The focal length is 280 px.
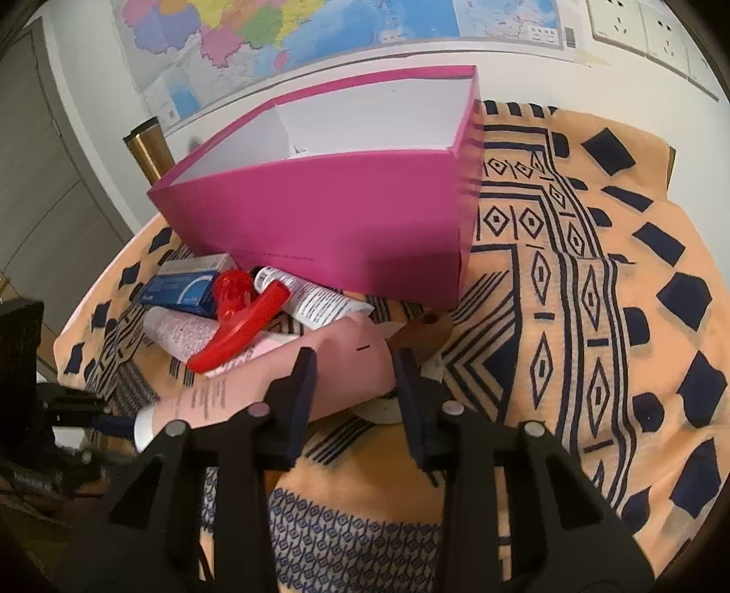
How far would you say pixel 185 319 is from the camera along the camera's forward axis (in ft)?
0.630

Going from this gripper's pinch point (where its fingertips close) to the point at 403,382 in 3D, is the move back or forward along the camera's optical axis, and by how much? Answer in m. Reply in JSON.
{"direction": "back", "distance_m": 0.032}

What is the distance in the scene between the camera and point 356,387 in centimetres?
12.1

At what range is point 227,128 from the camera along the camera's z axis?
0.291 m

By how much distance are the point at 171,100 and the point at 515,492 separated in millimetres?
810

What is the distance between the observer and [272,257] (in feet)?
0.677

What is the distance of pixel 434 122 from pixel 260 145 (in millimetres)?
236

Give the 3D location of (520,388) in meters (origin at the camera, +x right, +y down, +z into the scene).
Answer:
(0.088, 0.053, 0.121)

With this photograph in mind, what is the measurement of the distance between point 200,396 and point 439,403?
0.117m

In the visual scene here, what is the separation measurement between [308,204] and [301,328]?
8.7 centimetres

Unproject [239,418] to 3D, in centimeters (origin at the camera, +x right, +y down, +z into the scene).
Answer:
(-3.3, 3.8, 7.0)

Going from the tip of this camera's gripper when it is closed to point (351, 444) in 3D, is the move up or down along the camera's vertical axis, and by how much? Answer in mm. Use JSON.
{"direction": "down", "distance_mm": 45}

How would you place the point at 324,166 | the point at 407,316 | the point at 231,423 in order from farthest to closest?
the point at 407,316, the point at 324,166, the point at 231,423

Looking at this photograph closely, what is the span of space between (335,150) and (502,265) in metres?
0.302

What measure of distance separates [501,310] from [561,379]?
5.9 cm

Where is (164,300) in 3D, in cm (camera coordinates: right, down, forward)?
(-17.6, 1.3, 21.8)

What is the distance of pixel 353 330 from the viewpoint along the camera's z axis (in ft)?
0.454

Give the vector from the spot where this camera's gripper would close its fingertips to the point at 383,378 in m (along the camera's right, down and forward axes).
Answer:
(0.012, 0.006, -0.006)

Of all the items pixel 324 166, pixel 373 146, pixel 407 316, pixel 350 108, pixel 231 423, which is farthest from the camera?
pixel 373 146

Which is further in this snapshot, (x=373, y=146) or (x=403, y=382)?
(x=373, y=146)

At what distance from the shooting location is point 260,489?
0.050 meters

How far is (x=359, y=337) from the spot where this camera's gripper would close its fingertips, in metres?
0.013

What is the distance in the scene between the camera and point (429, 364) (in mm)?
139

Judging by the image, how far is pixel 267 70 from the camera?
0.348 meters

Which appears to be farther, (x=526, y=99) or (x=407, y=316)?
(x=526, y=99)

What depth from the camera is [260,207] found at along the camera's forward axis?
0.162 m

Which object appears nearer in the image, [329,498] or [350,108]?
[329,498]
